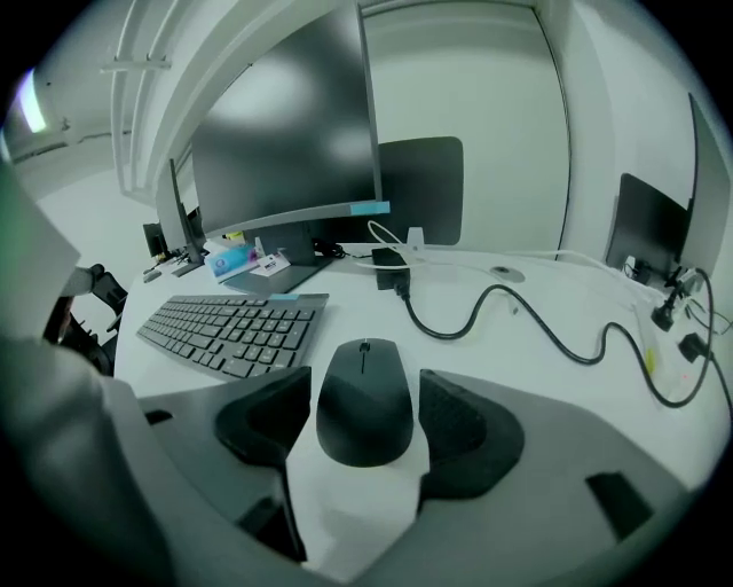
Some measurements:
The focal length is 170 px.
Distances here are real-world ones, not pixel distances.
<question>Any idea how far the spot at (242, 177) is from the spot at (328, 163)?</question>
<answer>195 mm</answer>
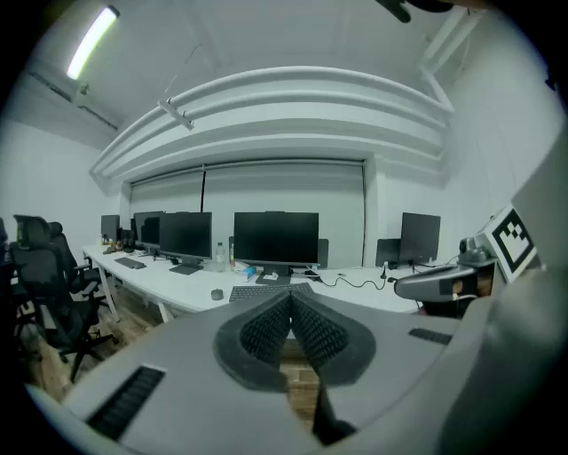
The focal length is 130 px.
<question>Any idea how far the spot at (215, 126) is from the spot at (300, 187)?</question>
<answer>1026 mm</answer>
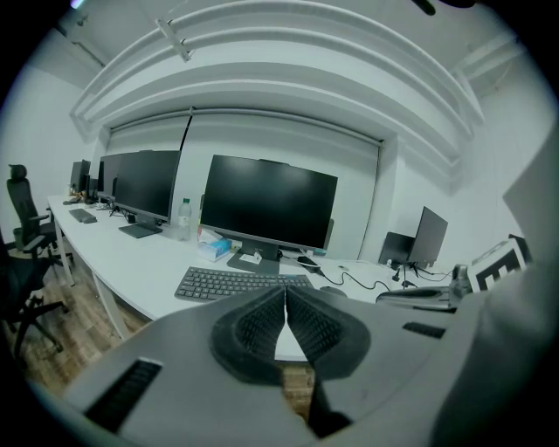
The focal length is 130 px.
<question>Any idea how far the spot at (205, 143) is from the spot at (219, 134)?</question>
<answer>140 mm</answer>
